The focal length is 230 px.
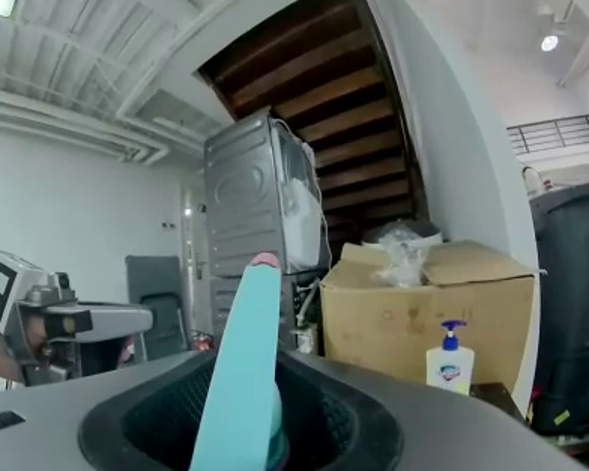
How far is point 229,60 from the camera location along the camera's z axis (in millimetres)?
1470

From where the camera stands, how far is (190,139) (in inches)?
81.93

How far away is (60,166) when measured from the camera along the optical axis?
1.43 metres

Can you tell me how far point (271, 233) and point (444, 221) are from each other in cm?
133.5

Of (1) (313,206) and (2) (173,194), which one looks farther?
(2) (173,194)

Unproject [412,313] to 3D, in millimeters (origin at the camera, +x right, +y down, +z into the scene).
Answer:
(282, 181, 507)

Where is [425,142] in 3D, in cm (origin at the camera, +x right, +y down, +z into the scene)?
(104.4, -71.4, 163.3)

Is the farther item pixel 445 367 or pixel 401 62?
pixel 401 62

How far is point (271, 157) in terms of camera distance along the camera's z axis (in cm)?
104.7

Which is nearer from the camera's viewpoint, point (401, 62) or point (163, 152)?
point (401, 62)

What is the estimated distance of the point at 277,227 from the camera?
1012 mm

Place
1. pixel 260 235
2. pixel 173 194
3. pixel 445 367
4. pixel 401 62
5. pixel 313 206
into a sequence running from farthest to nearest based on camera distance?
pixel 173 194, pixel 401 62, pixel 313 206, pixel 260 235, pixel 445 367

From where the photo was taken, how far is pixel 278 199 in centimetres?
102.1

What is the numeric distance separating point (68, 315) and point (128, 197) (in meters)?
2.55

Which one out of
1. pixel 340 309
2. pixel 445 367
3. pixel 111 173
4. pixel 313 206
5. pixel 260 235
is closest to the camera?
pixel 445 367

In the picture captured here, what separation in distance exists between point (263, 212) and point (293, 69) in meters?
1.24

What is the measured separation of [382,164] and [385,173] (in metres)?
0.09

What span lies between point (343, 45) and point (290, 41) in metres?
0.37

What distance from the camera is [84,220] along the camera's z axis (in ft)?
5.28

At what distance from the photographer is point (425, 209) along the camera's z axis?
89.80 inches

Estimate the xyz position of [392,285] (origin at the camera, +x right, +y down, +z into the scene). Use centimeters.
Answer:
(28.0, 13.8, 62.7)

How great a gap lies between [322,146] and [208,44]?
4.264 feet

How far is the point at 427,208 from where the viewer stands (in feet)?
7.46
